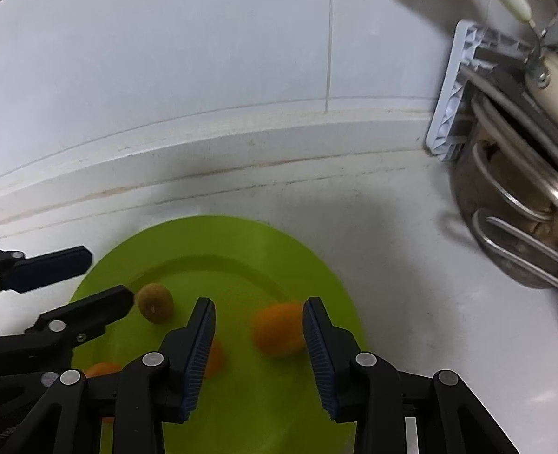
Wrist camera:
> Can you measure the white bench @ <393, 243> to the spot at <311, 442> in metres? Just the number.
0.170
> Okay, the blurred oval orange fruit @ <278, 329> versus the spot at <188, 275>: which one's closer to the camera?
blurred oval orange fruit @ <278, 329>
> nearer the camera? the white bench @ <393, 243> or the spot at <326, 145>
white bench @ <393, 243>
